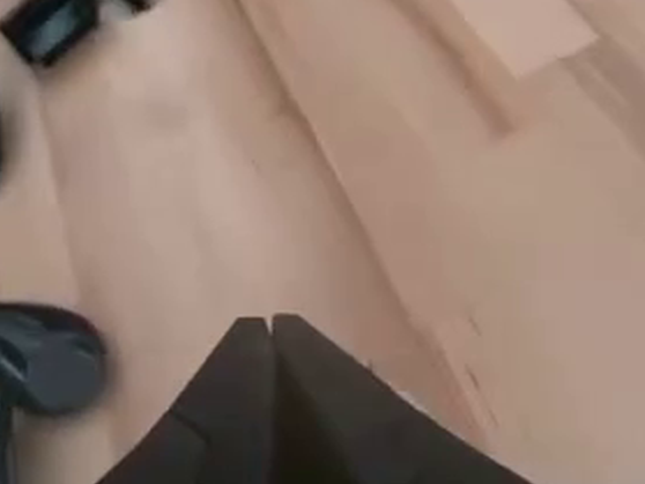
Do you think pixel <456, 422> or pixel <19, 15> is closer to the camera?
Pixel <456, 422>.
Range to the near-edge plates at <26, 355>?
About 332 millimetres.
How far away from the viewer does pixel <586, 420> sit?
About 284 millimetres.
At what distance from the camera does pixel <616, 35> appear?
About 360 millimetres.
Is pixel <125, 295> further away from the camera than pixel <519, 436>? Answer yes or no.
Yes.
